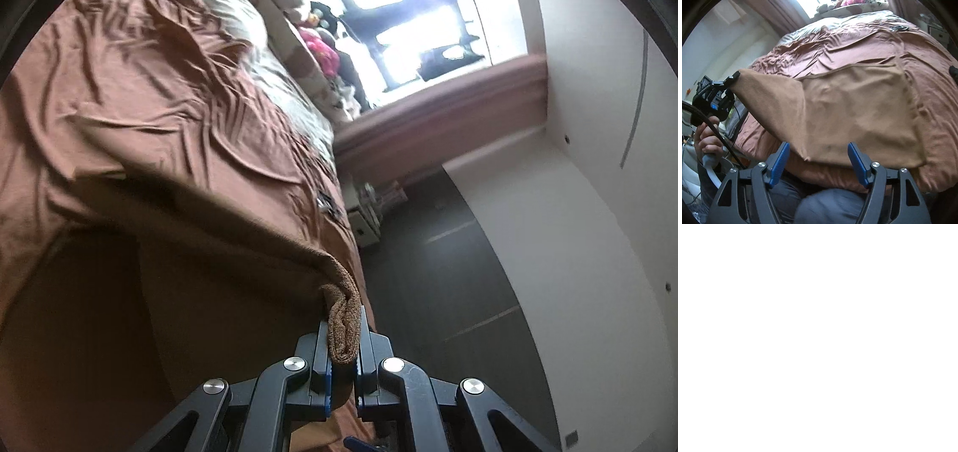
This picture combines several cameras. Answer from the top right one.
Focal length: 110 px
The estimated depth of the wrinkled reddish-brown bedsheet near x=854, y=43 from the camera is 17in.
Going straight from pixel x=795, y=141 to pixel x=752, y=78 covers 7in.
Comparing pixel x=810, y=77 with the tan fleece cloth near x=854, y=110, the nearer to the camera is the tan fleece cloth near x=854, y=110.
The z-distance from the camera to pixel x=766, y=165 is 3in.
